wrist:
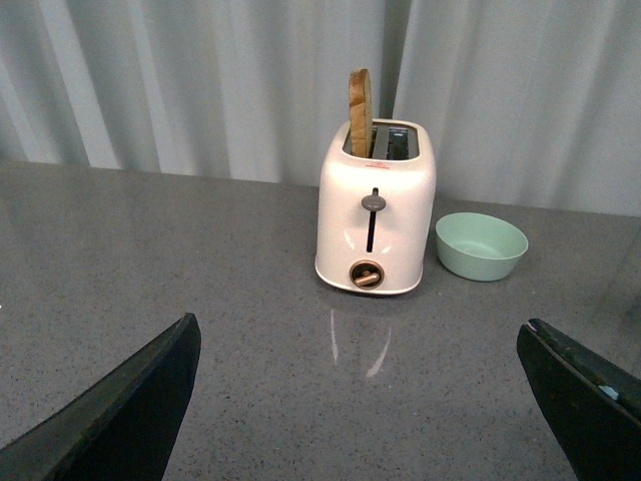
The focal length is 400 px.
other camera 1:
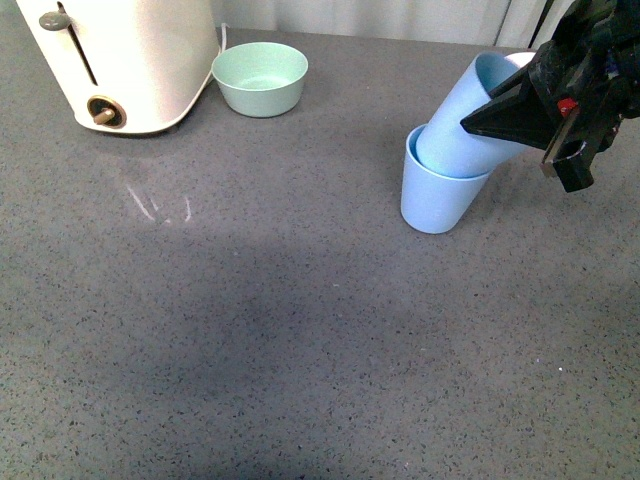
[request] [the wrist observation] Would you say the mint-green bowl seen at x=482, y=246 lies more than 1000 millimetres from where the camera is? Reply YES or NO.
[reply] NO
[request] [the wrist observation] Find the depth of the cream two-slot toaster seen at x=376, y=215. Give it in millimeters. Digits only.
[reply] 412
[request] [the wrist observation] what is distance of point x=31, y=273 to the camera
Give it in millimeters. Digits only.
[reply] 522
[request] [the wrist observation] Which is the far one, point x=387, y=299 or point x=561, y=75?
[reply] point x=561, y=75
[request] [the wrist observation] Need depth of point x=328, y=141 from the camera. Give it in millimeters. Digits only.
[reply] 708
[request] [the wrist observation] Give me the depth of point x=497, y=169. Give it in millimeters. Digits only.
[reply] 693
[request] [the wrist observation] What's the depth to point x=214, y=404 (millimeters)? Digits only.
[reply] 355
